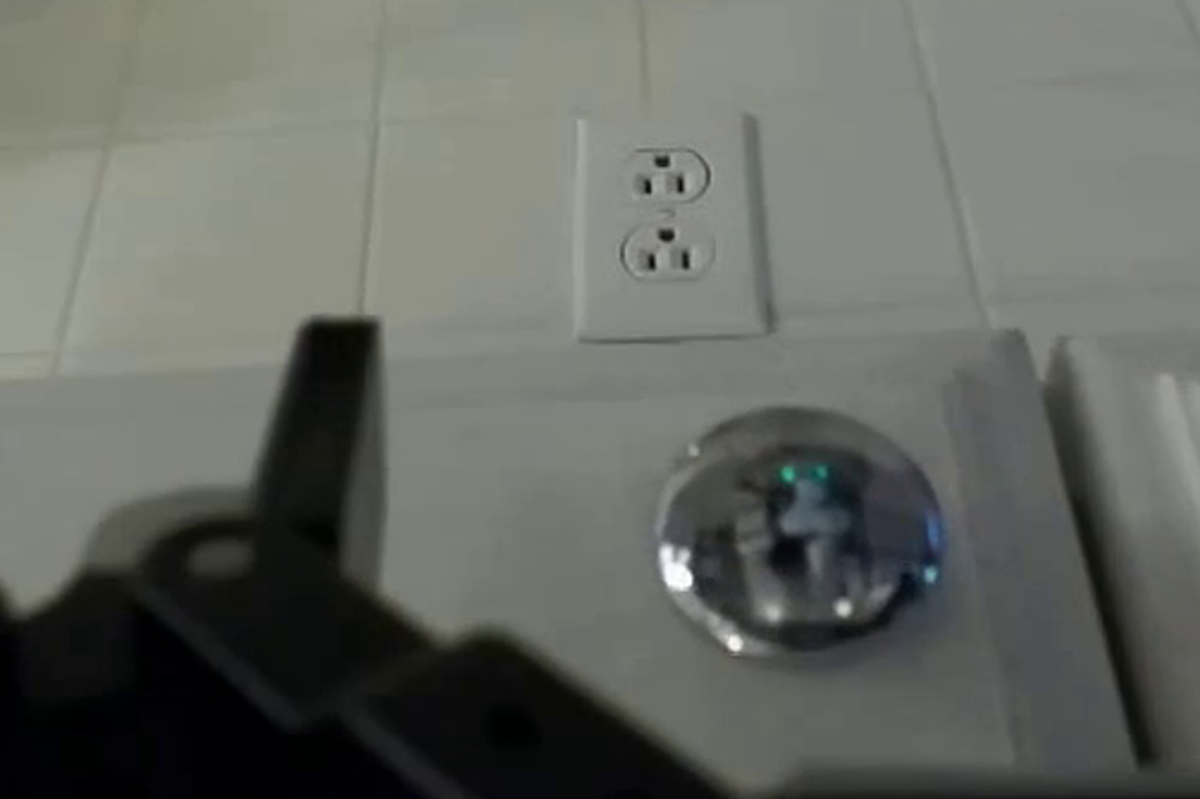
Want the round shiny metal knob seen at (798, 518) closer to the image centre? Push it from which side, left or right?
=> Right
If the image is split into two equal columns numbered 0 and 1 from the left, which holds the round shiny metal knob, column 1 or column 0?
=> Column 1
